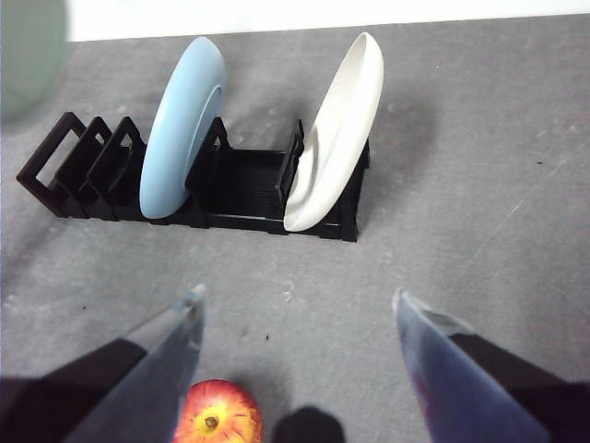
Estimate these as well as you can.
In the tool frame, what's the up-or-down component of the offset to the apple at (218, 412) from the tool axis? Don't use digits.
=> one hundred seventy-five millimetres down
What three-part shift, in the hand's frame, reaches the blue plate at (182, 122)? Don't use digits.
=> one hundred four millimetres to the left, twenty-one millimetres up, two hundred fifty-six millimetres forward
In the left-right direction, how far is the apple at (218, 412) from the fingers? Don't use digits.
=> sixty-three millimetres to the left
